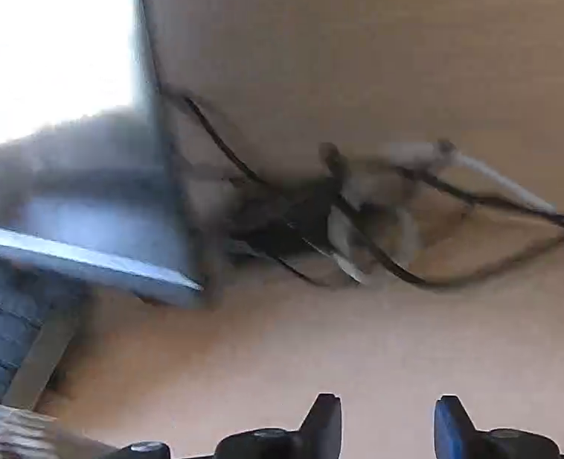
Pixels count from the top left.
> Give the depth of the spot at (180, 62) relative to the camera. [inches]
about 19.8 in
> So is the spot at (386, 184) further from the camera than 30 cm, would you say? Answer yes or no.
yes
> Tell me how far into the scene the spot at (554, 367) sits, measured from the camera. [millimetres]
about 279 mm
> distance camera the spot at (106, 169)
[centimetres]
about 25.9 cm
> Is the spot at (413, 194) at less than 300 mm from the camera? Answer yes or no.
no
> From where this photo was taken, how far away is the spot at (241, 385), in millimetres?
about 340 mm
